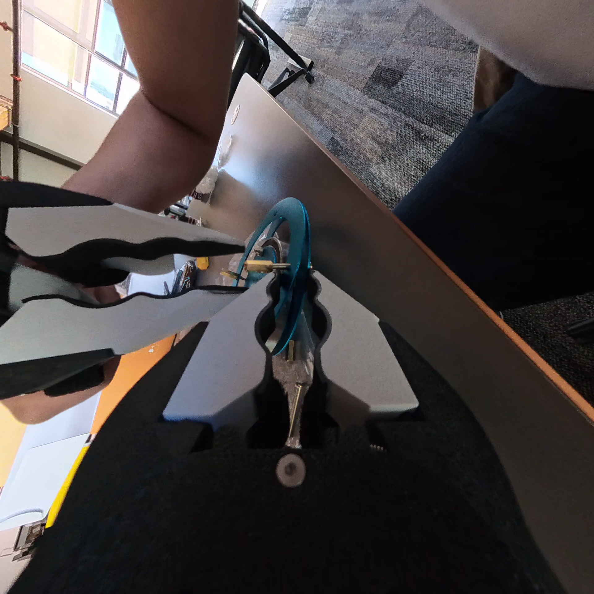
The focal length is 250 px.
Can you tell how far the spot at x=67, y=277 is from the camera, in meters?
0.13
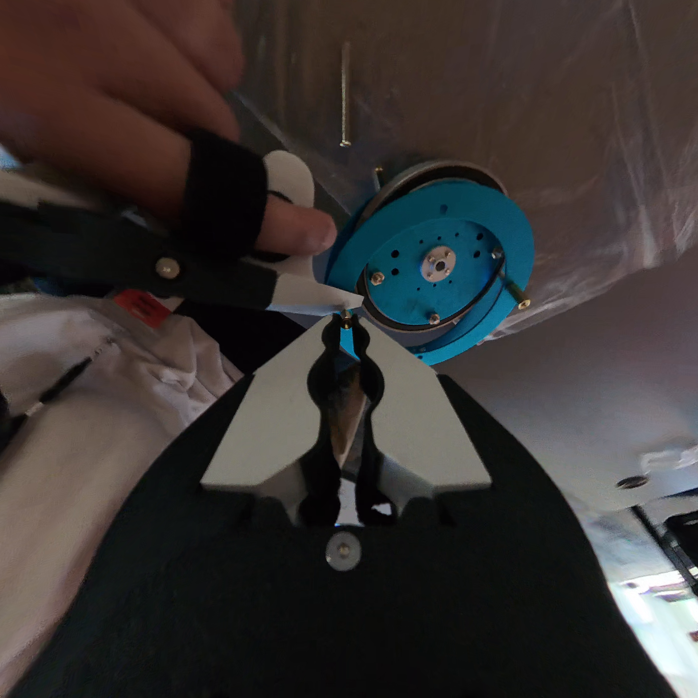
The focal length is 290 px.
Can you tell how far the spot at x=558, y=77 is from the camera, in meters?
0.13
